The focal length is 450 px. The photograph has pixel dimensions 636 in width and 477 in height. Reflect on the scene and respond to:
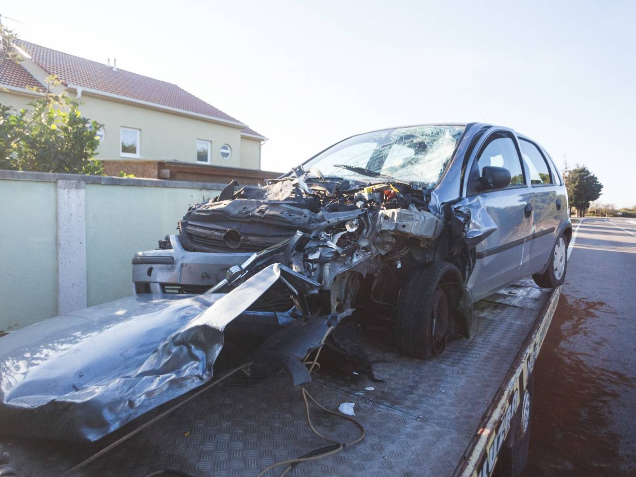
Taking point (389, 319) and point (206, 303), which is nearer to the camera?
point (206, 303)

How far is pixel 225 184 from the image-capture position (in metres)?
6.89

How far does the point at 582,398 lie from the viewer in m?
3.67

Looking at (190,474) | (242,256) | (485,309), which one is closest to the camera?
(190,474)

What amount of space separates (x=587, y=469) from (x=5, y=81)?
16.8 m

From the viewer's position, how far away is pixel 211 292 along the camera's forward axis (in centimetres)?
237

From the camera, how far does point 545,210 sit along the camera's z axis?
15.2 feet

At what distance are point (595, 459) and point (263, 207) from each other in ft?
8.50

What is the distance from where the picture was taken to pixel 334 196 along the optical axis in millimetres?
3124

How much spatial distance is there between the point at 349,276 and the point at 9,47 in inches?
228

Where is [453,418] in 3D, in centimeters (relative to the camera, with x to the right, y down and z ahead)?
(66, 87, 219)

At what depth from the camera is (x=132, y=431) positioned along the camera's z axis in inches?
69.3

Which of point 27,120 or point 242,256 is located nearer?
point 242,256

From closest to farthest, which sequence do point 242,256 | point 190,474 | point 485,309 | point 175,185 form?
point 190,474, point 242,256, point 485,309, point 175,185

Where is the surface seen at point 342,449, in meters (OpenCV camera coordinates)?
(0.10, 0.87, 1.86)

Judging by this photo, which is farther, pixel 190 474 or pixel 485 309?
pixel 485 309

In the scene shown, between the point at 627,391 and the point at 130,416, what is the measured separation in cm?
405

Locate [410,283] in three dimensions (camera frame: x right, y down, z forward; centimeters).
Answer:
(60, 29, 296)

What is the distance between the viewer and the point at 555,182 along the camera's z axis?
519cm

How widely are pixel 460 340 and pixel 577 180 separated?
183 feet

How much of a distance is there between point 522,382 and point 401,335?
75 centimetres

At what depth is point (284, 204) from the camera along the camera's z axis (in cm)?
294

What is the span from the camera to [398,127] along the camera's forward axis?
4.29m
